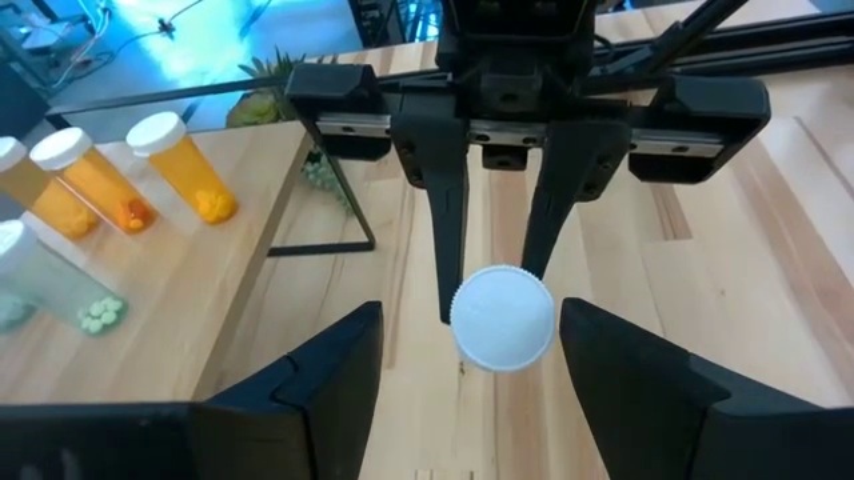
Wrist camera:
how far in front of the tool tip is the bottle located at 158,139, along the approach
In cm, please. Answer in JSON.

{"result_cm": 11.3}

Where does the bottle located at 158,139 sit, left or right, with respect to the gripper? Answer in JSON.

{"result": "left"}

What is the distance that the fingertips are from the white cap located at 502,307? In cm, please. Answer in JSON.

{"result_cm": 0.8}

